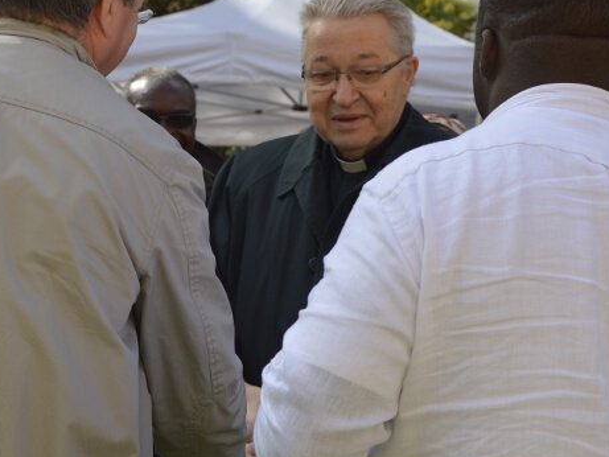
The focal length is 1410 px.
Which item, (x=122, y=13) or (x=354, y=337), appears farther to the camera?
(x=122, y=13)

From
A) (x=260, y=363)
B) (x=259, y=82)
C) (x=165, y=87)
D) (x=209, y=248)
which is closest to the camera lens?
(x=209, y=248)

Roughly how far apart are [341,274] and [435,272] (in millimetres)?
126

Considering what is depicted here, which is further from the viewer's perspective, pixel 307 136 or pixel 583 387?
pixel 307 136

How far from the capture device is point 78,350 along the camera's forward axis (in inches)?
79.3

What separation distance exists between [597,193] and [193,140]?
3395 mm

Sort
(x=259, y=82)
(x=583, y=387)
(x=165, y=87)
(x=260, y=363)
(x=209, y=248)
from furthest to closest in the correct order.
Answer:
(x=259, y=82) → (x=165, y=87) → (x=260, y=363) → (x=209, y=248) → (x=583, y=387)

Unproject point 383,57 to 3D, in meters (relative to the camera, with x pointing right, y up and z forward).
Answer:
(0.21, 0.46, 3.80)

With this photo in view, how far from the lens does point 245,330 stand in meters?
3.61

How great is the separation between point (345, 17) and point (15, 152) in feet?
6.50

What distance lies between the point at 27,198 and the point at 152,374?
0.35m

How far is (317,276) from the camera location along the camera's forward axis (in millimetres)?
3520

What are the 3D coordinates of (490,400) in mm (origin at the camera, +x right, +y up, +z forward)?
(238, -220, 1793)

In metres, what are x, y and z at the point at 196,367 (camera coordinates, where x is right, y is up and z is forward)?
(-0.17, -0.22, 2.19)

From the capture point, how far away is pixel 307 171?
3.73 m

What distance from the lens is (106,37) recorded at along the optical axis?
7.48 ft

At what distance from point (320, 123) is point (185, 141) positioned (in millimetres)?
1297

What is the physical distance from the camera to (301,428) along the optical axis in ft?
6.04

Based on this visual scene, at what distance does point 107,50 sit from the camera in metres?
2.29

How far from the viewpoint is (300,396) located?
72.3 inches

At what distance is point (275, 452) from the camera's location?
1.89 metres

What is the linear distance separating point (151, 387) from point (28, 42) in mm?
562

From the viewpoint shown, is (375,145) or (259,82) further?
(259,82)
